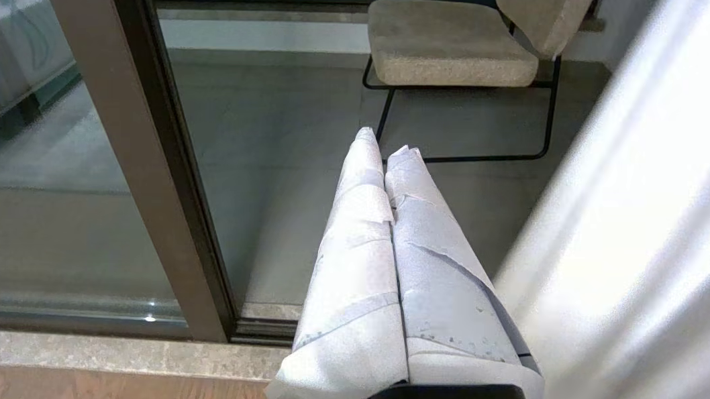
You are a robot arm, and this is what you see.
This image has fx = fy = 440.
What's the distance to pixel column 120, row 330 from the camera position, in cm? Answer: 105 centimetres.
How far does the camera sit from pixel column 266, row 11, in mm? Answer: 2052 millimetres.
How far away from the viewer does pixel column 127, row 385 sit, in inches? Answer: 38 inches.
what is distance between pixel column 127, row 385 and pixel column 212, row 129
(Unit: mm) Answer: 1048 millimetres.
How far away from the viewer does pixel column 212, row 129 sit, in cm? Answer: 175 centimetres.
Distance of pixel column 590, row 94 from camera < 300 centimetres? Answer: Yes.
